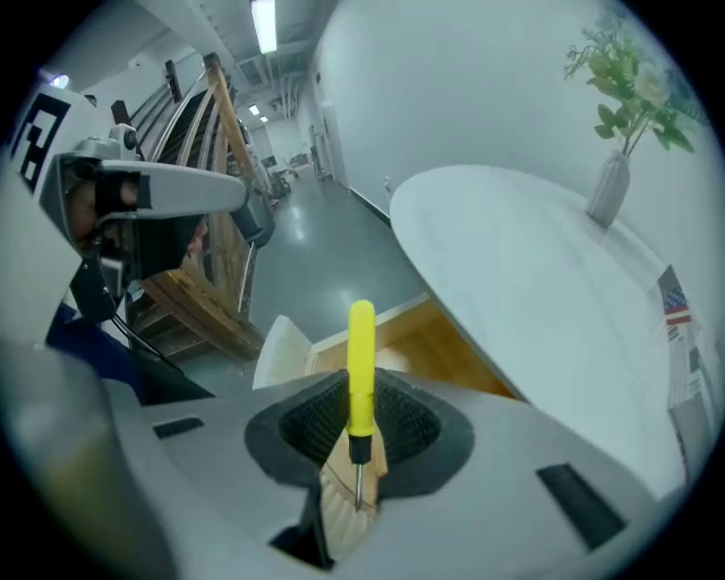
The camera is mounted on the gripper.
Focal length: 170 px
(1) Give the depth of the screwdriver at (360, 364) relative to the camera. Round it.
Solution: 10 cm
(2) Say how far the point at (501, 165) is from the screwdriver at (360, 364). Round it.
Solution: 75 cm
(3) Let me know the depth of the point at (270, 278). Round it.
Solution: 129 cm
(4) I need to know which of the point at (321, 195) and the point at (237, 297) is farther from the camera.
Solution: The point at (321, 195)
